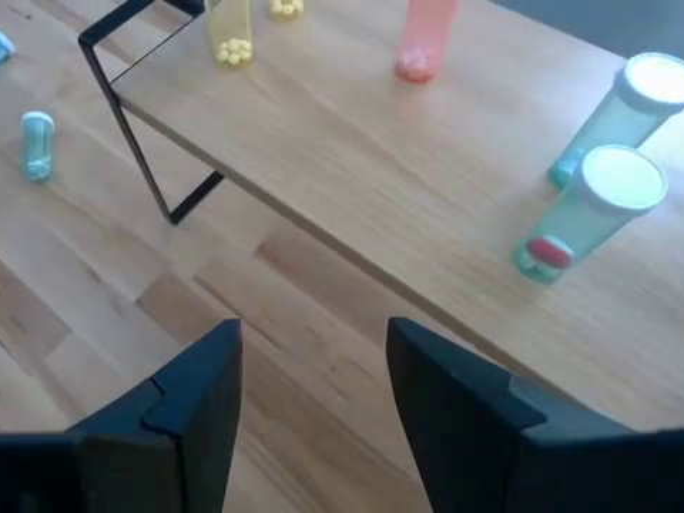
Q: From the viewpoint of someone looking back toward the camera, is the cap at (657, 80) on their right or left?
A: left
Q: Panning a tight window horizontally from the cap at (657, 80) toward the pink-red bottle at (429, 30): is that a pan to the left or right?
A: left
